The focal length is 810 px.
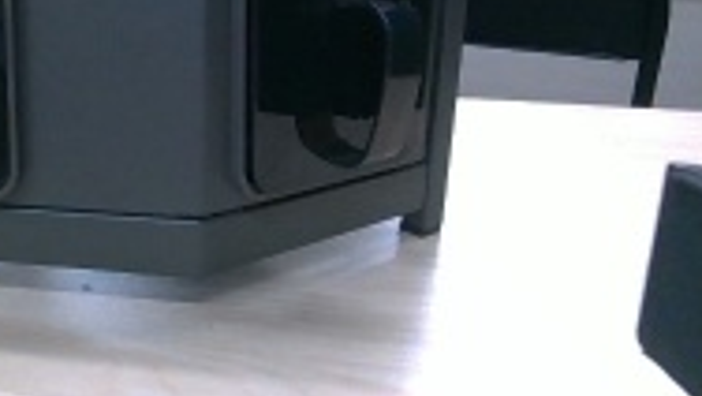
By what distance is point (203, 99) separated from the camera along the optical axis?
0.231 meters

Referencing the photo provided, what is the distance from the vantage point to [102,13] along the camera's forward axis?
0.223m

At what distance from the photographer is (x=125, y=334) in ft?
0.802

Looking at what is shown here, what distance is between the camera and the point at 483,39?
104.1 cm

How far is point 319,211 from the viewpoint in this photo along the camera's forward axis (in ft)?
0.918

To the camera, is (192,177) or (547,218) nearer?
(192,177)

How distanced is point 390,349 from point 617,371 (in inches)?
2.49

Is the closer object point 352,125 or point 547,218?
point 352,125

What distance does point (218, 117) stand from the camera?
0.237m

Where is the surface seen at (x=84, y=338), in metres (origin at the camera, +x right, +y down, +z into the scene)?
(-0.080, 0.043, 0.239)

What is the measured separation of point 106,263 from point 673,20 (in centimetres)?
161.8

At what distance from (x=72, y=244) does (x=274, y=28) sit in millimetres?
93

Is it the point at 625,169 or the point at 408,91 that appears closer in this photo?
the point at 408,91

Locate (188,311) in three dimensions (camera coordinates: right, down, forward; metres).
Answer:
(-0.053, 0.037, 0.262)

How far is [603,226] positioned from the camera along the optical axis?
1.215 ft

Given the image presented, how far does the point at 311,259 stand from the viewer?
1.018ft

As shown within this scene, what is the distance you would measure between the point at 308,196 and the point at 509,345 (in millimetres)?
77

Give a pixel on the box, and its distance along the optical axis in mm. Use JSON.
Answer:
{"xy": [24, 69], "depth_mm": 230}
